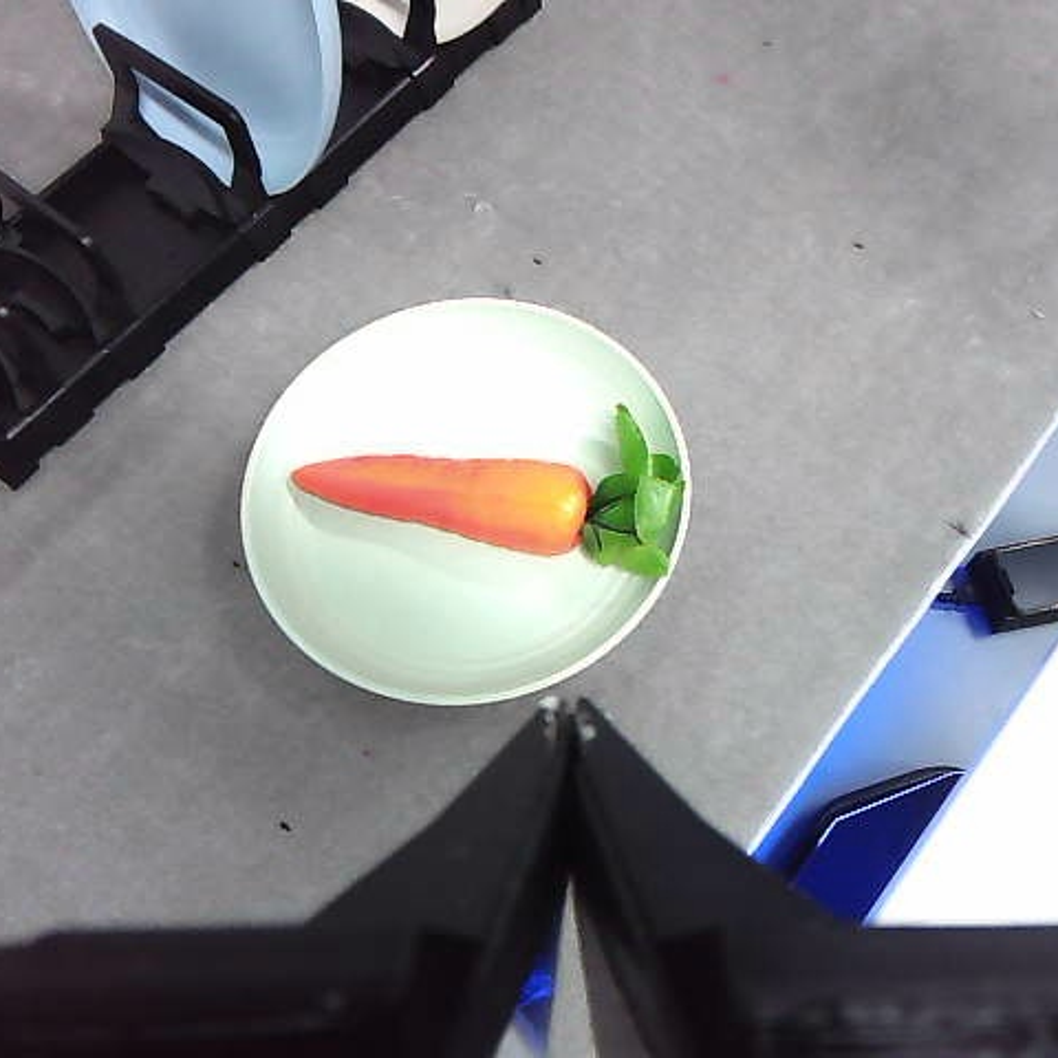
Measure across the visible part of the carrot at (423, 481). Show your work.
True size ≈ 12.7 cm
Edge pixels: (324, 460), (585, 516)
Size in pixels = √((585 - 324)² + (516 - 460)²) = 267 px
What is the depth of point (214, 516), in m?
0.473
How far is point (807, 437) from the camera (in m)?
0.474
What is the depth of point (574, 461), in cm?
46.9
